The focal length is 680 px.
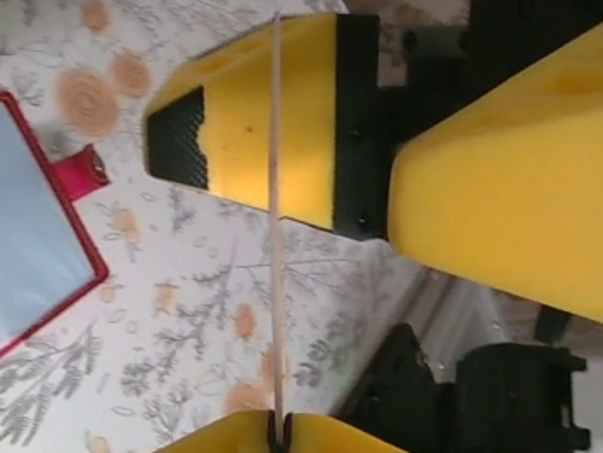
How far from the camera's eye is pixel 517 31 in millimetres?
155

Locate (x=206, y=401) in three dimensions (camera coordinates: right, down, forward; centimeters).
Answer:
(-5.4, 9.8, 38.0)

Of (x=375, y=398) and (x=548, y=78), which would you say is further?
(x=375, y=398)

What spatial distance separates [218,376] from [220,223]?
0.09 metres

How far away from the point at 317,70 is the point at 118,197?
0.22 metres

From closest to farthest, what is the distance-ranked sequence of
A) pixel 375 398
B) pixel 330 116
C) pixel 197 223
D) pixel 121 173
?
1. pixel 330 116
2. pixel 121 173
3. pixel 197 223
4. pixel 375 398

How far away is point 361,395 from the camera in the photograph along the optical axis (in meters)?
0.50

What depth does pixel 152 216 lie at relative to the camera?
1.234ft

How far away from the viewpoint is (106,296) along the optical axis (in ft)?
1.11

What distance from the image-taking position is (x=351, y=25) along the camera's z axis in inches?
6.79

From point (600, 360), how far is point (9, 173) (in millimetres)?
353

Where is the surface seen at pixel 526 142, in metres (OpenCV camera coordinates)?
(0.028, -0.011, 0.086)

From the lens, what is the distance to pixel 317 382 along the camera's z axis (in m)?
0.47

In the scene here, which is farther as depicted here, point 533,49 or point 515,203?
point 533,49

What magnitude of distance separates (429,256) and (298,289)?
0.38 meters

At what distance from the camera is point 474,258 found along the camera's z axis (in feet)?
0.30

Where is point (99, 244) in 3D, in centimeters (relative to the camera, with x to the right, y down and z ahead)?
(-10.4, 0.9, 34.1)

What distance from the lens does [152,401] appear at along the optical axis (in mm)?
350

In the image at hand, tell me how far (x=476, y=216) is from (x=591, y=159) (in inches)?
0.62

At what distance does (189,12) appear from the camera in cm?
44.0

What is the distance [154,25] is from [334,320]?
244 millimetres

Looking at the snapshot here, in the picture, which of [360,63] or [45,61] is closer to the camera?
[360,63]

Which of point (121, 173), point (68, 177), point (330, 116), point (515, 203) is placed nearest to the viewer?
point (515, 203)
